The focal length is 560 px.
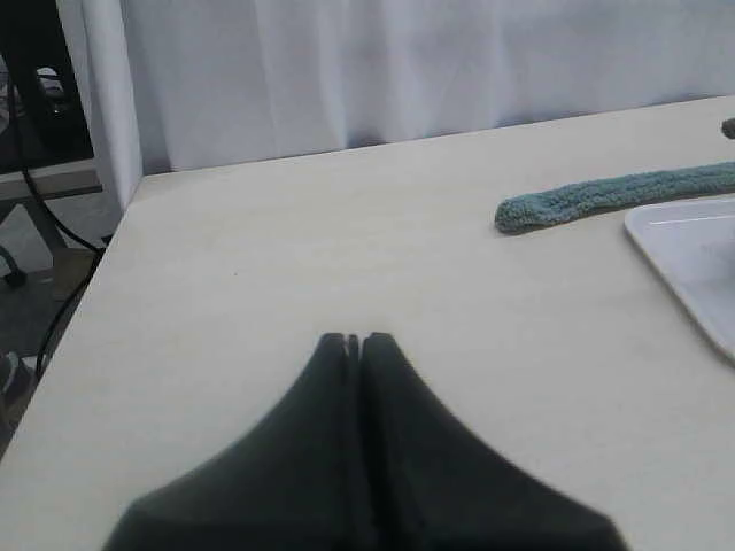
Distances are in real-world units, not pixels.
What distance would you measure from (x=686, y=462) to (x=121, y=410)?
0.33 meters

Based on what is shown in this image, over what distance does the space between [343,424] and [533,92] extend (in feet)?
2.11

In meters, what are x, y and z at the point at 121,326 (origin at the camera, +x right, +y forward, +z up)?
(-0.186, 0.434, -0.058)

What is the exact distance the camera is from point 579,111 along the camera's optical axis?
677 millimetres

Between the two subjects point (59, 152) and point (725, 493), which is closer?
point (725, 493)

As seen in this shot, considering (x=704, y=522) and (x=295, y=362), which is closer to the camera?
(x=704, y=522)

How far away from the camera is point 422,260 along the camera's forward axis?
0.47 m

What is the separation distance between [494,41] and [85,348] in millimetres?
497

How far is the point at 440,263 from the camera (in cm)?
45.8

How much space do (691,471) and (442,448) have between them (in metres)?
0.28

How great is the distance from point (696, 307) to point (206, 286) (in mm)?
362

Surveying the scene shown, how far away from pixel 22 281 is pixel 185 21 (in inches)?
57.22

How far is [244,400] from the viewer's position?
360 mm

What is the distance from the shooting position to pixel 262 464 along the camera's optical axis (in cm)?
6.7

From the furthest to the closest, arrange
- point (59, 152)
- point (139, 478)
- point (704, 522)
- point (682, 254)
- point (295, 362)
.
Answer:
point (59, 152) → point (682, 254) → point (295, 362) → point (139, 478) → point (704, 522)

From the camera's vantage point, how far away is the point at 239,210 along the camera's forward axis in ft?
1.87

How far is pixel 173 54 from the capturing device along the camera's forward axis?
590 millimetres

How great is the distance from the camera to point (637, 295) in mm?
402

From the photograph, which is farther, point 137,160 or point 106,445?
point 137,160

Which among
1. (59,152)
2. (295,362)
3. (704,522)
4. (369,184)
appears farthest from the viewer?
(59,152)

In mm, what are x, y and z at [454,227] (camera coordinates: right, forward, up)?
(79, 499, 19)

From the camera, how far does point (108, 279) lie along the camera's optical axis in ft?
1.61

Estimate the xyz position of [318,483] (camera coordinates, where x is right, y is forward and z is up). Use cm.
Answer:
(-0.5, 6.2, -2.6)
